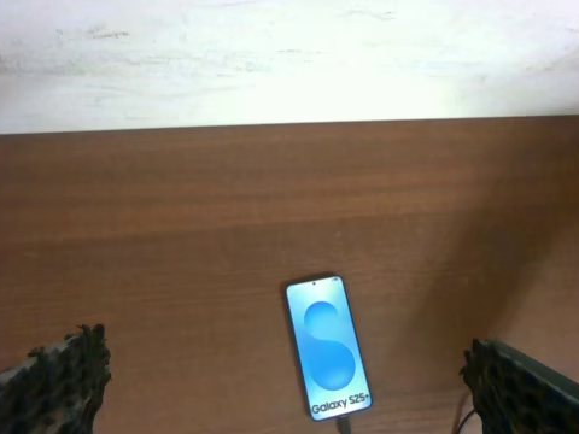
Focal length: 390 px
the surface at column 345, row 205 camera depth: 21.2 in
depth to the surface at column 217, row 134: 21.6 in
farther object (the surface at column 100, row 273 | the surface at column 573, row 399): the surface at column 100, row 273
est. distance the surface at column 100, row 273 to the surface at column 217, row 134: 9.3 in
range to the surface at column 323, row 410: 17.5 in
